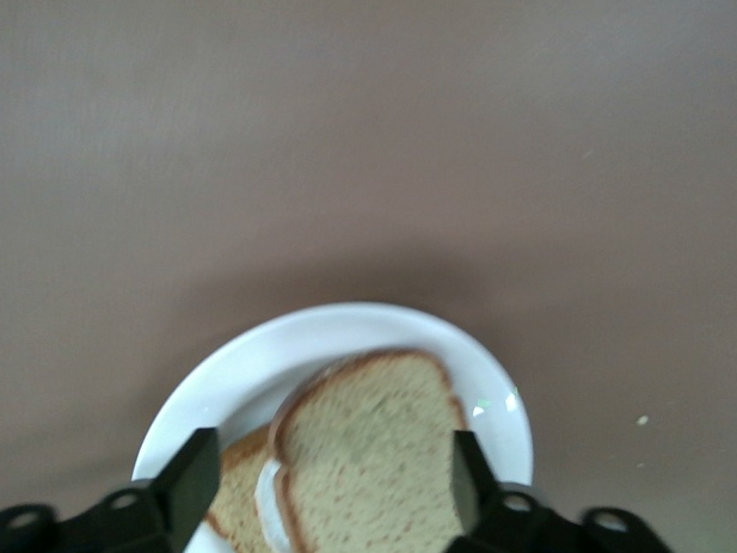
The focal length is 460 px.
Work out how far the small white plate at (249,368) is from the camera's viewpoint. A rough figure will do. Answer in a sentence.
As far as I can tell, the small white plate at (249,368) is 24 centimeters from the camera.

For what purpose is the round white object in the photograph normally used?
It is normally used for holding and serving food.

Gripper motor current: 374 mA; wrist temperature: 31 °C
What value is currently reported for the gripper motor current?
The gripper motor current is reported as 374 mA.

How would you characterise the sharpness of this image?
Soft and somewhat blurry.

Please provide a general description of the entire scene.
A white plate holding slices of bread rests on a plain, brownish surface, with part of the plate cut off by the bottom of the frame. Two dark gripper fingers extend into view from the lower corners, and a few small pale specks are visible on the surface to the right.

